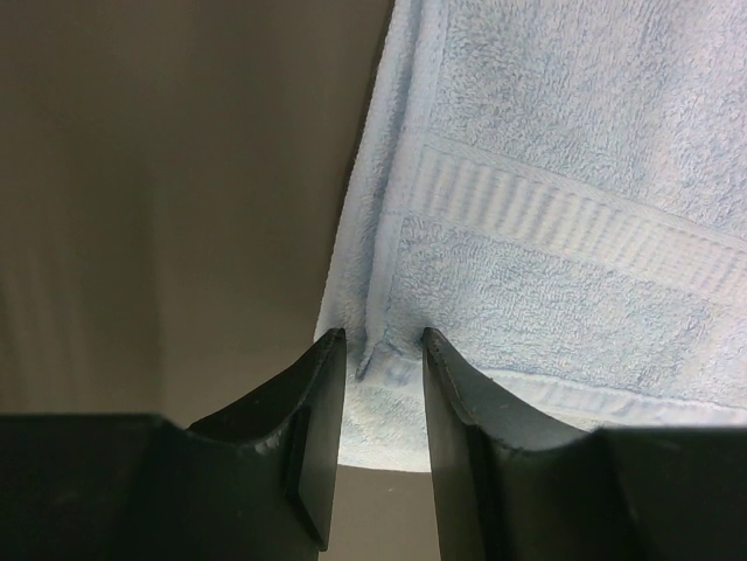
Relative to my fingers, the towel seen at 545,209 is on my right.
Counting only the direction the gripper points, the towel seen at 545,209 is ahead of the jaw tips by 29 mm.
